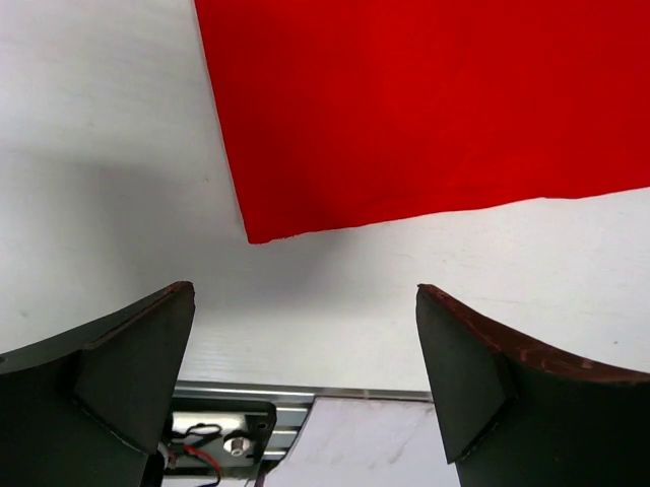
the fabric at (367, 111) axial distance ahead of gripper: 67 mm
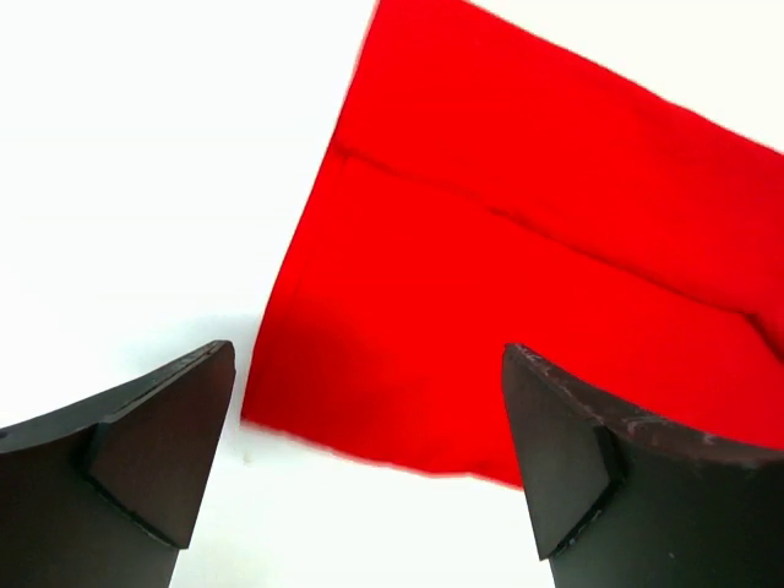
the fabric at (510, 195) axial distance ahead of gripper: 205 mm
